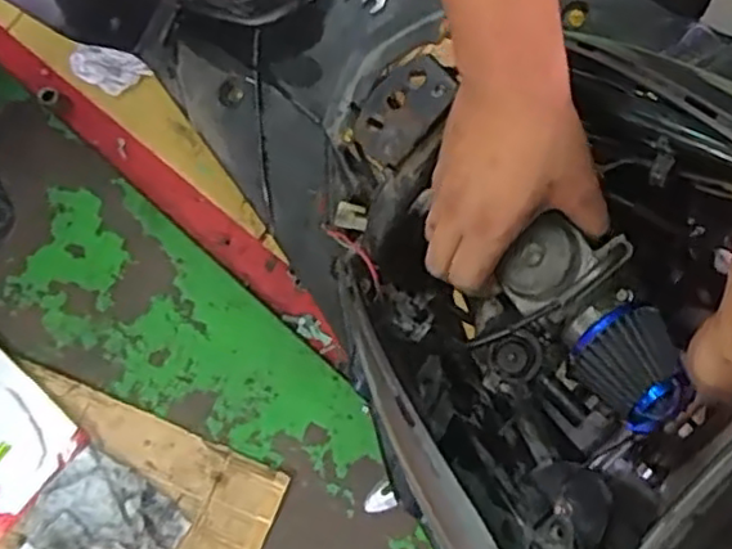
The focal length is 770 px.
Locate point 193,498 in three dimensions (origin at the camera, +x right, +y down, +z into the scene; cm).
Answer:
(-23.6, 31.9, 118.4)

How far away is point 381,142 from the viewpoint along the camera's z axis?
0.512 metres

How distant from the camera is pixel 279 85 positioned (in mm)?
832

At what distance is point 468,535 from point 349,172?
0.455m

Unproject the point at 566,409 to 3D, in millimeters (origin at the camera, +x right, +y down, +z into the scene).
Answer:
(131, 88, 491)

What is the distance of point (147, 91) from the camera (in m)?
1.101

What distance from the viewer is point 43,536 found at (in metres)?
1.190

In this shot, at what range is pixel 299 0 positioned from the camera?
2.726ft

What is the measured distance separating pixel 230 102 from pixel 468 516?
0.582 meters

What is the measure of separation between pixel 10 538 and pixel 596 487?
1.023 m

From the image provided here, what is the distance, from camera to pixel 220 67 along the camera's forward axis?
0.868 m

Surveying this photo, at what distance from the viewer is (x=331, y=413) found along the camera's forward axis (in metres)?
1.148

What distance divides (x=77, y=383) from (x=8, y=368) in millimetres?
107

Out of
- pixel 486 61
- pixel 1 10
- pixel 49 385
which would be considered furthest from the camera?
pixel 49 385

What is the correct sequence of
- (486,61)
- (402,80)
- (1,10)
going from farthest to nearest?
(1,10) → (402,80) → (486,61)

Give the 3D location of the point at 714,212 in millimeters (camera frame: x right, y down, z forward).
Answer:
(252, -45, 524)

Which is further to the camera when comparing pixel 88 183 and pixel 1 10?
pixel 88 183

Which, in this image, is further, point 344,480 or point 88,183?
point 88,183

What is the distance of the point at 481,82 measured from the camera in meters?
0.417

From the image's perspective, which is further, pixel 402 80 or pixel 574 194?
pixel 402 80

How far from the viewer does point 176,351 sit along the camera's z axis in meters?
1.221

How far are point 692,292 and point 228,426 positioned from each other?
0.816 m

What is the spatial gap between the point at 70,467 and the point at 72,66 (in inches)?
22.29
